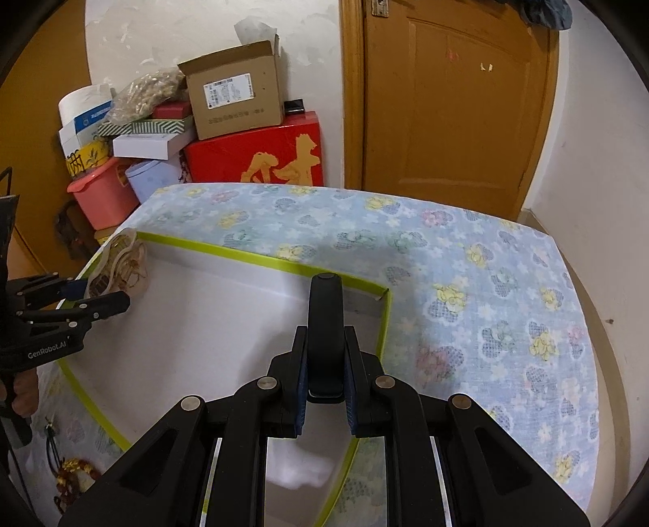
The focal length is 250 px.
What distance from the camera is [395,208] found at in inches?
9.77

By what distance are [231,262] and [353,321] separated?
0.321 ft

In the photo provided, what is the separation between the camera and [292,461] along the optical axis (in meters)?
0.10

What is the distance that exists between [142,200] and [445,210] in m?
0.77

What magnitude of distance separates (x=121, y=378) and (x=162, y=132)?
2.077 feet

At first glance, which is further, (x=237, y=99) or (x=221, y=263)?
(x=237, y=99)

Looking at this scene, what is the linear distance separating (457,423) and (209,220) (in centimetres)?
27.9

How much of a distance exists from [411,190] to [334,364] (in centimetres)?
93.8

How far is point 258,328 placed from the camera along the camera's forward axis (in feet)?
0.53

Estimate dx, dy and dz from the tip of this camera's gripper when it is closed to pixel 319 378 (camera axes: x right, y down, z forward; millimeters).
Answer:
(-3, 5, -38)

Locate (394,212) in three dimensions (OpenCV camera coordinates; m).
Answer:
(0.072, -0.061, 0.244)

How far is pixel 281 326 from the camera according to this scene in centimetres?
16.2

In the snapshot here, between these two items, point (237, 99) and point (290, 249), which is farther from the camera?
point (237, 99)

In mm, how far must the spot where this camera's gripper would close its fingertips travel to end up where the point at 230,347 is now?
69

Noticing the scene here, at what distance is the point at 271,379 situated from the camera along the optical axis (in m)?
0.07

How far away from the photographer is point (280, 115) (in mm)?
565

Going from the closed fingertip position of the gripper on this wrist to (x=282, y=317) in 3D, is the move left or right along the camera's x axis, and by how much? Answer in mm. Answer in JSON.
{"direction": "left", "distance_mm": 29}

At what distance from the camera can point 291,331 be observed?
15.9cm

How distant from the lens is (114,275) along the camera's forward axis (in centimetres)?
16.3

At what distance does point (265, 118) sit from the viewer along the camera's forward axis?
1.853 ft

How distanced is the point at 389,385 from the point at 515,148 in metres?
1.16

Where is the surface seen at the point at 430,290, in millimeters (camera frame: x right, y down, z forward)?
(82, 14, 178)

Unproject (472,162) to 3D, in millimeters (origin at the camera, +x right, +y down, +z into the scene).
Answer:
(588, -432, 790)

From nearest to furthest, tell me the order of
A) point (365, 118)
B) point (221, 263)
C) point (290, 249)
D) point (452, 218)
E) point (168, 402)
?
1. point (168, 402)
2. point (221, 263)
3. point (290, 249)
4. point (452, 218)
5. point (365, 118)

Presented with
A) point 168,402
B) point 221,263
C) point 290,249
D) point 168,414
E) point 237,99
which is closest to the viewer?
point 168,414

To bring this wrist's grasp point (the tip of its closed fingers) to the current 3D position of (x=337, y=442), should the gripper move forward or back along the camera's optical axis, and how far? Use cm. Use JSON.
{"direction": "back", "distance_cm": 1.8}

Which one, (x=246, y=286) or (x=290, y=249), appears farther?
(x=290, y=249)
